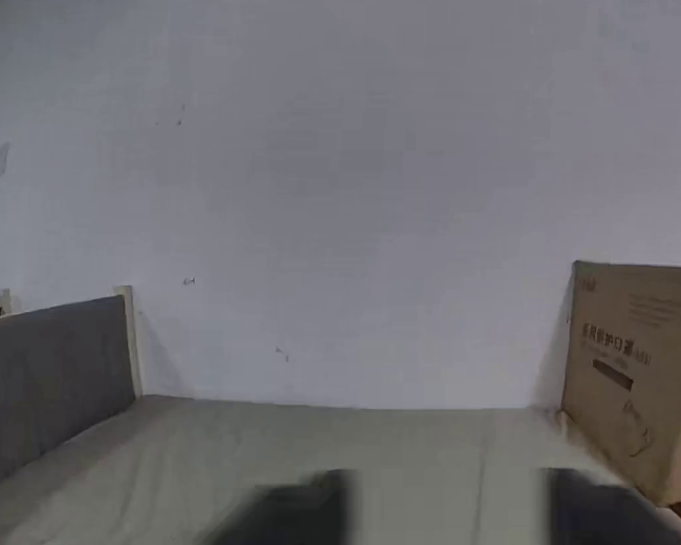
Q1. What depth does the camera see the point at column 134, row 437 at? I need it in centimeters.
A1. 90.4 cm

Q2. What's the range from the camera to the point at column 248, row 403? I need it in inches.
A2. 46.9 in

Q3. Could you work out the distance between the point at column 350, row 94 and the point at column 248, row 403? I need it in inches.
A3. 40.7 in

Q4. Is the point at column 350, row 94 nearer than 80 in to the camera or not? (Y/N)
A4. Y

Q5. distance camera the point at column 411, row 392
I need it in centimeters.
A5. 112.4 cm

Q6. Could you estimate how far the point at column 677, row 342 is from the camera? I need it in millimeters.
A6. 496 mm

